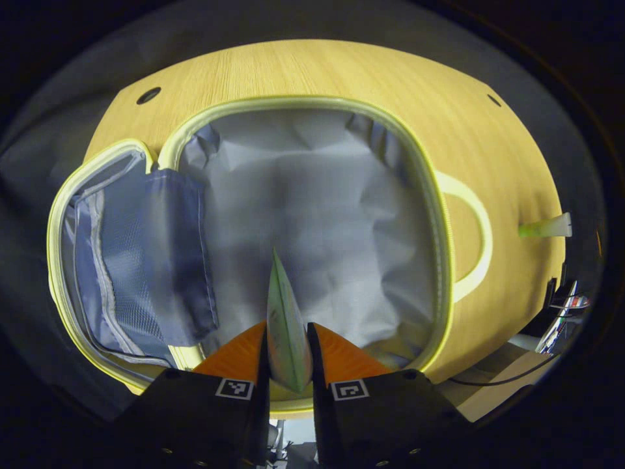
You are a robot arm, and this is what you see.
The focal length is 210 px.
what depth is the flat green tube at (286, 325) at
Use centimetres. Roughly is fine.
Looks like 10 centimetres.
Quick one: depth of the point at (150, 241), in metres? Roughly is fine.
It's 0.12 metres away.
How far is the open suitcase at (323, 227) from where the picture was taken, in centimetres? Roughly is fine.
About 21 centimetres from the camera.
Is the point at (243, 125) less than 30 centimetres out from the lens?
yes
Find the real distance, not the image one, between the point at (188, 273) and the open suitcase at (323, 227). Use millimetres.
Looks like 135 millimetres.
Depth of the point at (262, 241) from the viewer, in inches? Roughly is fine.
That's 8 inches.
